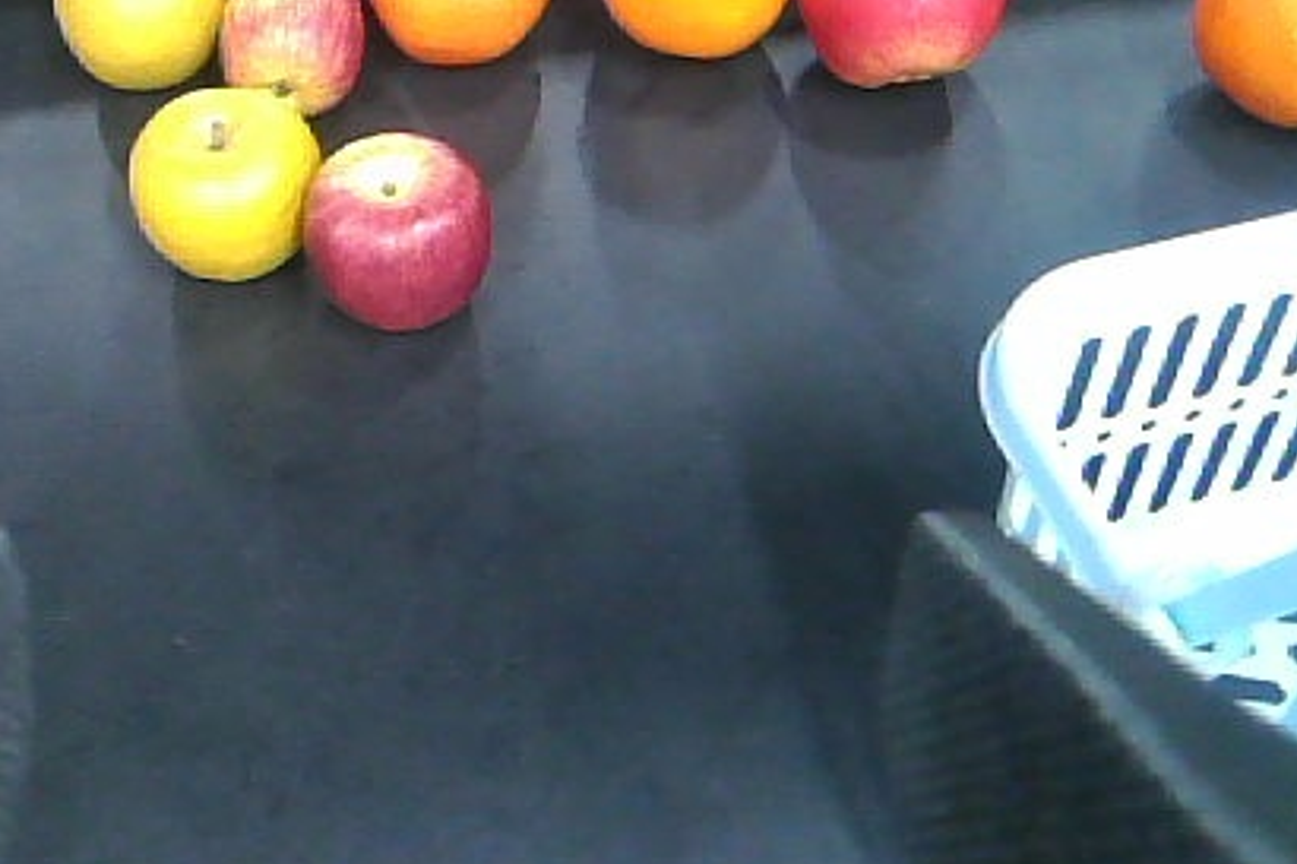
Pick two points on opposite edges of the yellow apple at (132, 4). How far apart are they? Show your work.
True span ≈ 7.6 cm
Edges: (55, 4), (223, 4)
Span in pixels = 223 - 55 = 168 px
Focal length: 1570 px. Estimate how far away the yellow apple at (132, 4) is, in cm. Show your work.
Distance = focal length · true span / span in pixels = 1570 · 7.6 / 168 = 71.0 cm
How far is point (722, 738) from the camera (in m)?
0.523
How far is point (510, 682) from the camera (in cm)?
53.9
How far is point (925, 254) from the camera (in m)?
0.664
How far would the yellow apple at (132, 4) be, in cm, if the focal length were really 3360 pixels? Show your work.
Distance = focal length · true span / span in pixels = 3360 · 7.6 / 168 = 152.0 cm
